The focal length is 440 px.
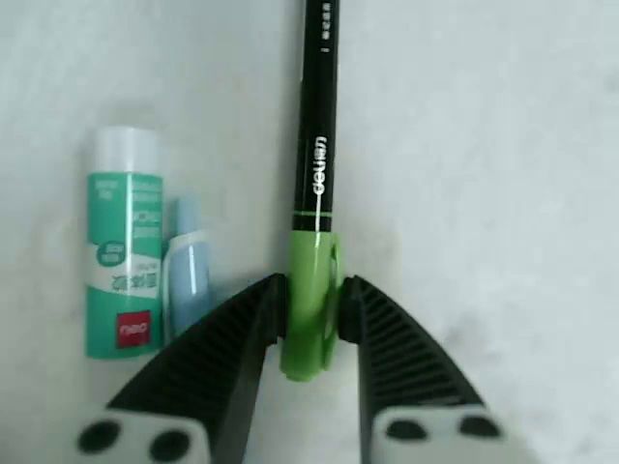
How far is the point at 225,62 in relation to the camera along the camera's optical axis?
0.528ft

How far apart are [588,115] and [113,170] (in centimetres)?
16.2

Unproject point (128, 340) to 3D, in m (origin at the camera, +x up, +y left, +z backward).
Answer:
(-0.039, 0.060, -0.149)

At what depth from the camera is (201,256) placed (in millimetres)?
160

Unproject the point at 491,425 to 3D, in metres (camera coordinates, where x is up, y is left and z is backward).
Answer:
(-0.035, -0.033, -0.077)

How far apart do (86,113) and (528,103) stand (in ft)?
0.524

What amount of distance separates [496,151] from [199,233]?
0.109 metres

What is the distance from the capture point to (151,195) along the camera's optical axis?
0.514ft

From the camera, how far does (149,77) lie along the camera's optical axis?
0.164 meters

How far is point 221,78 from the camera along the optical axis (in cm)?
16.1

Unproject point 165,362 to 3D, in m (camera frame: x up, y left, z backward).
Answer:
(-0.030, 0.031, -0.097)

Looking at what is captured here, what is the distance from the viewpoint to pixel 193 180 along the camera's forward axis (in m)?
0.164

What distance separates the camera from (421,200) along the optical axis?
0.499ft

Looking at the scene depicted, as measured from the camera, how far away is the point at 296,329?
0.443 ft

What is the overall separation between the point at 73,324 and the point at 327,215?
10.8 cm

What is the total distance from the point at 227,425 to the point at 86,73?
0.145 m

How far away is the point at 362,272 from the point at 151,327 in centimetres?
7.7

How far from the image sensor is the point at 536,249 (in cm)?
14.7
